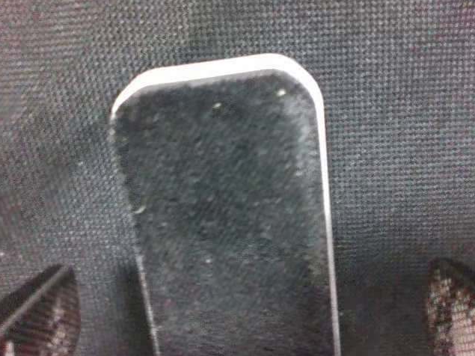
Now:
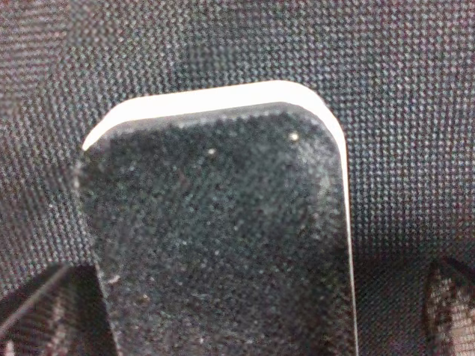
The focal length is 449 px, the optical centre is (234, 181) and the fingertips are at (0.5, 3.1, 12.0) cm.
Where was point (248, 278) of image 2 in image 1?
[246, 209]
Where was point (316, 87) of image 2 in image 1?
[300, 60]
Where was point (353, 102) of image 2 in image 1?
[330, 73]
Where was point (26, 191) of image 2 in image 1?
[60, 151]
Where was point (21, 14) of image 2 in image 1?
[59, 1]
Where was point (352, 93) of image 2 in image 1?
[329, 66]
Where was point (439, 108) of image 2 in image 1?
[400, 78]
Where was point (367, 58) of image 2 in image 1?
[341, 37]
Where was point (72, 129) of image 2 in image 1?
[100, 97]
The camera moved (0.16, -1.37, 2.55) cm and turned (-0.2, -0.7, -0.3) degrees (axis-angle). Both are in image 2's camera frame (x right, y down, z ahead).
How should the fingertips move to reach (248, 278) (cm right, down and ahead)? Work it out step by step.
In image 1: (246, 209)
Lens distortion: small
With the camera's turn undone = (246, 209) rotated by (0.2, 0.7, 0.3) degrees = (251, 208)
Parallax in y = 208 - 278 = -70 px
Pixels from centre = 208 - 181 = 27 px
Depth = (focal length * move down - pixels from centre * move ahead) / parallax = (449 * (-1.37) - 27 * 2.55) / (-70) = (-615.13 - 68.85) / (-70) = -683.98 / (-70) = 9.8 cm
Right of the camera = (x - centre x) * depth / focal length = (248 - 234) * 9.8 / 449 = 0.3 cm
Down from the camera = (y - centre y) * depth / focal length = (278 - 181) * 9.8 / 449 = 2.1 cm
Offset = (right, down, depth) - fingertips = (0.3, 2.1, 9.8) - (0.5, 3.1, 12.0) = (-0.2, -1.0, -2.2) cm
Would closing now pinch that exact spot? maybe
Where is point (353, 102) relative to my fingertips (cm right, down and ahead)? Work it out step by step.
In image 1: (330, 73)
Lens distortion: small
With the camera's turn undone = (330, 73) rotated by (0.2, 0.7, 0.3) degrees = (336, 72)
Parallax in y = 72 - 102 = -30 px
Pixels from centre = 72 - 181 = -109 px
Depth = (focal length * move down - pixels from centre * move ahead) / parallax = (449 * (-1.37) - (-109) * 2.55) / (-30) = (-615.13 - (-277.95)) / (-30) = -337.18 / (-30) = 11.2 cm
Right of the camera = (x - centre x) * depth / focal length = (353 - 234) * 11.2 / 449 = 3.0 cm
Down from the camera = (y - centre y) * depth / focal length = (102 - 181) * 11.2 / 449 = -2.0 cm
Offset = (right, down, depth) - fingertips = (3.0, -2.0, 11.2) - (0.5, 3.1, 12.0) = (2.5, -5.1, -0.8) cm
Would closing now pinch that exact spot? no
